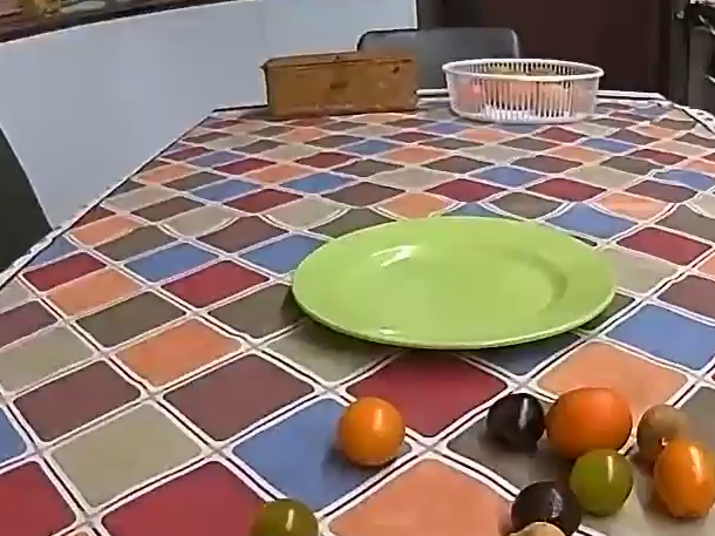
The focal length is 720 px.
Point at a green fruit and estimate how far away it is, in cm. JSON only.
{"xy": [284, 534], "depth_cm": 27.1}
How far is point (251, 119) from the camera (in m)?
1.157
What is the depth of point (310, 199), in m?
0.713
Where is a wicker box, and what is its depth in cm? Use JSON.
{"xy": [342, 82], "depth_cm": 110.4}
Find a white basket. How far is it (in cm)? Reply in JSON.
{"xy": [522, 88], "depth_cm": 98.7}
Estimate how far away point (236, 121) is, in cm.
116.4
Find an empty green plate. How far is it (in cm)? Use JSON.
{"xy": [454, 282], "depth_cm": 49.9}
